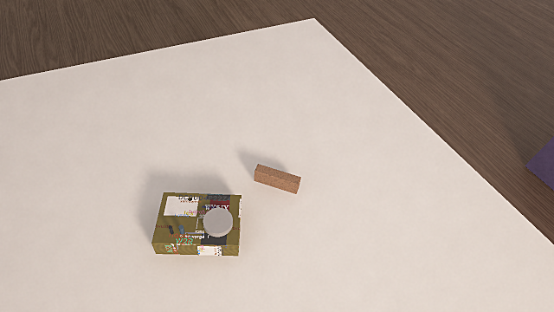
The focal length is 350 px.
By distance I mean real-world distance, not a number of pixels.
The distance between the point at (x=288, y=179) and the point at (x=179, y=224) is 177 mm.
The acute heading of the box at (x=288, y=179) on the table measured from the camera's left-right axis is 18°.
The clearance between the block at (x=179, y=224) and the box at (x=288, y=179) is 53 mm.
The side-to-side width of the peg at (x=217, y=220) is 40 mm.
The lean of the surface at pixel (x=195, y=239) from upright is 88°.
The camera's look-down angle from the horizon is 49°.
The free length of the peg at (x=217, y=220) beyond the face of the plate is 10 mm.
